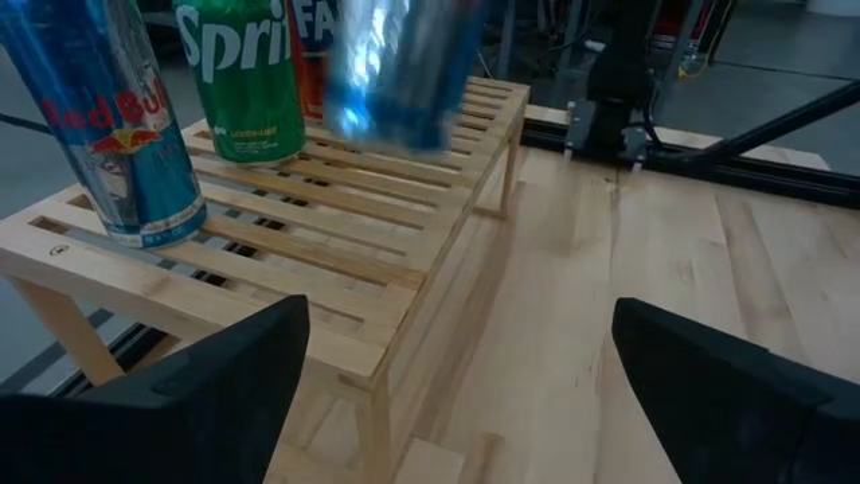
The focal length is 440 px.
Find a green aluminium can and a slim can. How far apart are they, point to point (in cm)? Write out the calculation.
Green aluminium can: at (234, 31), depth ≈ 24.9 cm
Slim can: at (75, 41), depth ≈ 17.3 cm
Gap in the image plane ≈ 5.1 cm
Depth gap = 24.9 - 17.3 = 7.6 cm
Distance = √(gap in the image plane² + depth gap²) = √(5.1² + 7.6²) = 9.2 cm
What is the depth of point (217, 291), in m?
0.219
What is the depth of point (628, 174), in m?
0.676
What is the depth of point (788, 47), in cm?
439.7
